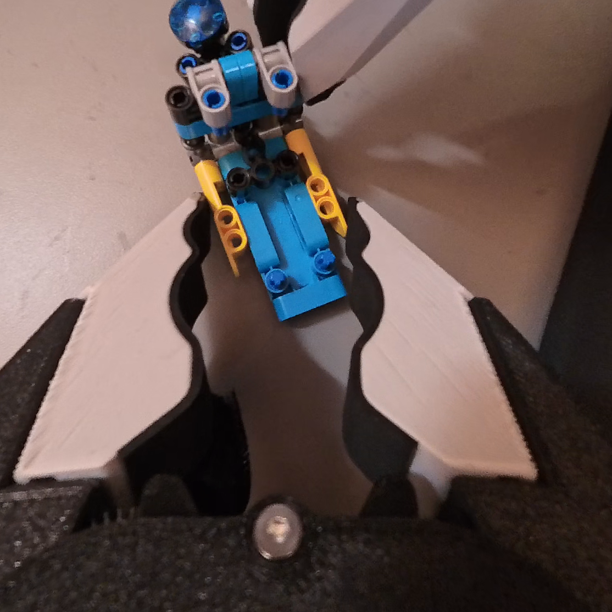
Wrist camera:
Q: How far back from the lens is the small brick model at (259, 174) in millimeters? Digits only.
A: 134
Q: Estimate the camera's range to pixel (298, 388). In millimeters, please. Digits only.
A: 147
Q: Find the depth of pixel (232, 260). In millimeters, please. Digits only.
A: 134
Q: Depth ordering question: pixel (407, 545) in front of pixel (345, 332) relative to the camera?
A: Yes
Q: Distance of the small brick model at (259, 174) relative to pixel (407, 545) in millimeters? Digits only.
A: 107
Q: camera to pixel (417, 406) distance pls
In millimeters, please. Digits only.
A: 74
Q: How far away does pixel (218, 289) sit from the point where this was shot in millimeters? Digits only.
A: 147
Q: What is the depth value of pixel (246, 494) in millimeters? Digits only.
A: 142
